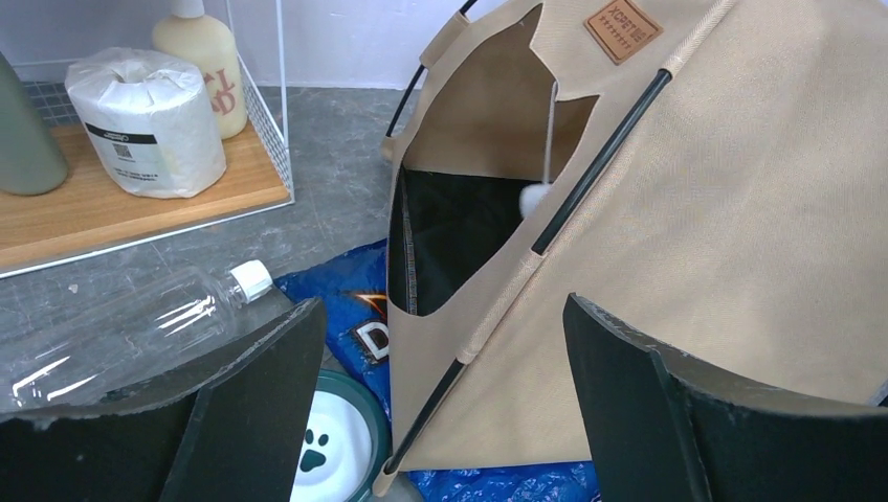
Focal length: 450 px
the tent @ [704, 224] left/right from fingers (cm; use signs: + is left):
-15.8
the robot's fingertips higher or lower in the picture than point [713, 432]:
higher
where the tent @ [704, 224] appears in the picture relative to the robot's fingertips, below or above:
above
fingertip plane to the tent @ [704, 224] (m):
0.108
